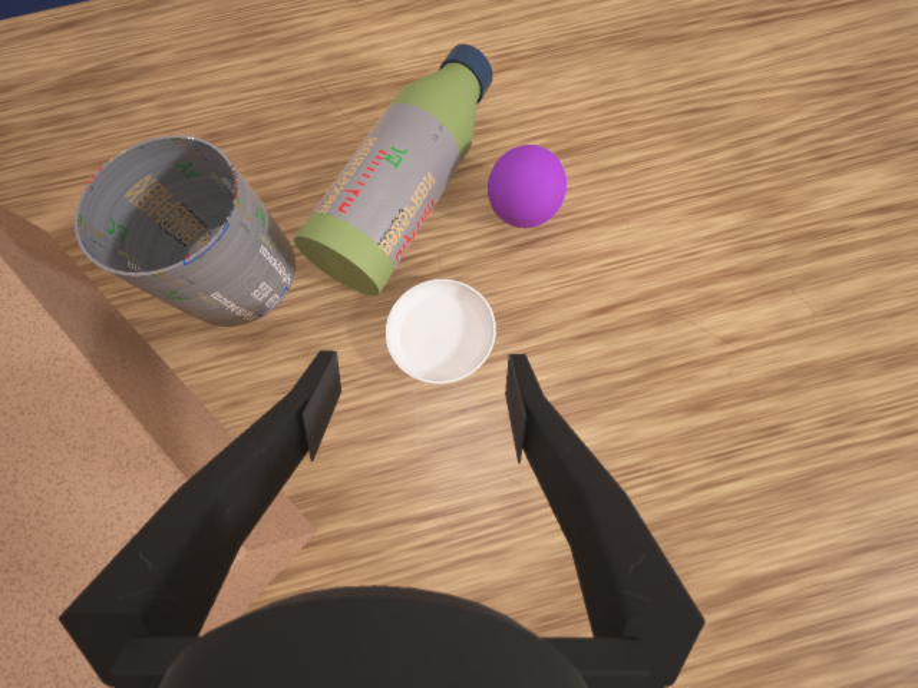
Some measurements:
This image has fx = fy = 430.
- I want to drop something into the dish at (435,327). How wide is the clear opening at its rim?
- 55 mm
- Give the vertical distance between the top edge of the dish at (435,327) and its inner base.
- 8 mm
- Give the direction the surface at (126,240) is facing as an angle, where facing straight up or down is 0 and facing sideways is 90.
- 89°
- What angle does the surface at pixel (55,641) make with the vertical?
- 90°
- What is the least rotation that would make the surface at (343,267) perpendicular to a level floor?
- 0°
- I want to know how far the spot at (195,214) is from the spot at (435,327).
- 152 mm
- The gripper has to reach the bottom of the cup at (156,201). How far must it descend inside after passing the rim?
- 64 mm
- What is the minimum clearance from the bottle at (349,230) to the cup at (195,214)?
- 11 mm
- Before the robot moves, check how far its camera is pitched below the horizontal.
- 72°
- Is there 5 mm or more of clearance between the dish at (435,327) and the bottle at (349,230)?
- Yep
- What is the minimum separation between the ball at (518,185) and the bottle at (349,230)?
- 20 mm
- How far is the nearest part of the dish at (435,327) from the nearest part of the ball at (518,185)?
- 42 mm
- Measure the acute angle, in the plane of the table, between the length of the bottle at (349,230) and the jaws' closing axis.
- 63°
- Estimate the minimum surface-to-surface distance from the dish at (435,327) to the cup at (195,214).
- 64 mm
